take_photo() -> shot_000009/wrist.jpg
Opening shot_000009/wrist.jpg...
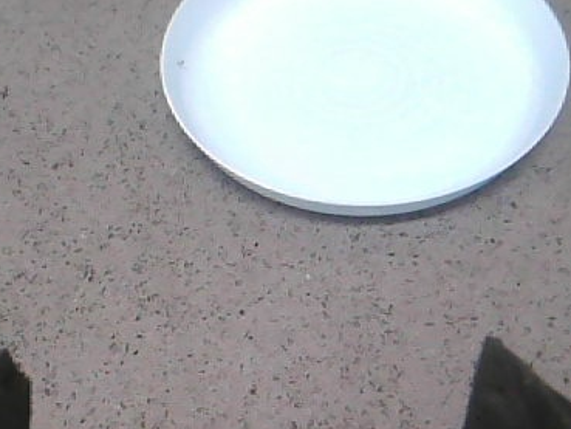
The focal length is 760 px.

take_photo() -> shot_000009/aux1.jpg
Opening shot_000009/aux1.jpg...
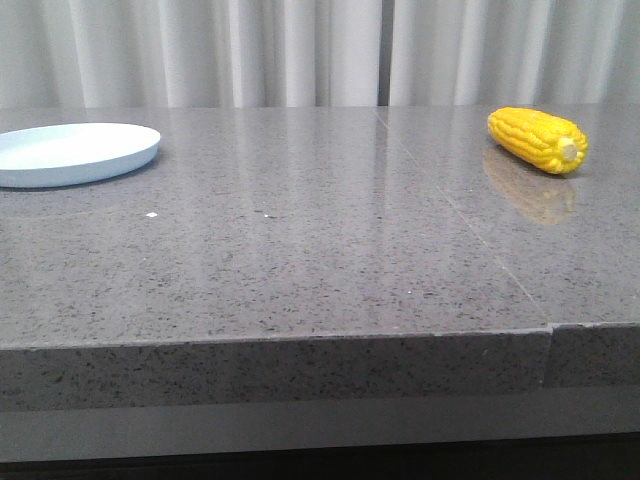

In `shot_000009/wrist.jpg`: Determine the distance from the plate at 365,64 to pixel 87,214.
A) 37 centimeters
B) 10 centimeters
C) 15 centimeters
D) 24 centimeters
C
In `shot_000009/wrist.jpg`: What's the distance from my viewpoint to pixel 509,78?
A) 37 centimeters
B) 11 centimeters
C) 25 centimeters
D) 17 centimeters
A
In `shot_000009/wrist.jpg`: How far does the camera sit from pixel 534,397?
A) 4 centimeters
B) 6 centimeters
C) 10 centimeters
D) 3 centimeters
C
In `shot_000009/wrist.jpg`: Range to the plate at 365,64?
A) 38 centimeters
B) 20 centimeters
A
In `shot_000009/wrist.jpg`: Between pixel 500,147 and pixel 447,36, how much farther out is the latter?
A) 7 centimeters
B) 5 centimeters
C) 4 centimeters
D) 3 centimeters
B
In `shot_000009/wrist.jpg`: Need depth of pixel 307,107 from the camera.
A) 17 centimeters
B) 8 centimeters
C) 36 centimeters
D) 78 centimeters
C
